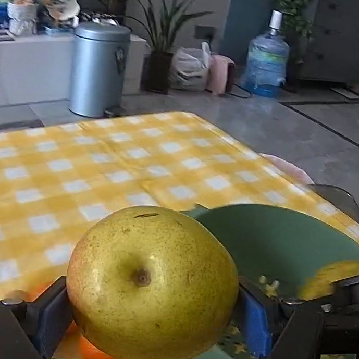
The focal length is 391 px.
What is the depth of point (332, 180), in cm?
159.7
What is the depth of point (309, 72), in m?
2.702
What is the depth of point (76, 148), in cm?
55.1
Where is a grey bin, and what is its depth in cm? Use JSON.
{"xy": [100, 70], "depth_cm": 158.6}
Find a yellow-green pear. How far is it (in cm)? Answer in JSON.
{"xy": [152, 283], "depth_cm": 11.3}
